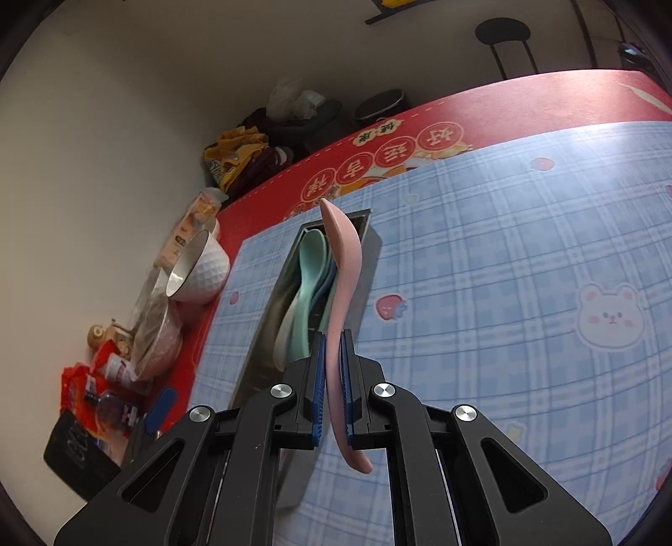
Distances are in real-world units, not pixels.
- Estimate the distance that separates the spot at pixel (277, 218) and the spot at pixel (154, 119).
- 32.5 inches
- Estimate the distance that separates the spot at pixel (342, 405) and the spot at pixel (288, 497).
- 5.2 inches
- Estimate the distance that separates the spot at pixel (383, 433) and the spot at pixel (443, 324).
- 5.4 inches
- Which is nearest the camera out of the spot at pixel (443, 324) and the spot at pixel (342, 405)?
- the spot at pixel (342, 405)
- Say which is nearer to the lens: the spot at pixel (383, 433) or the spot at pixel (154, 119).
- the spot at pixel (383, 433)
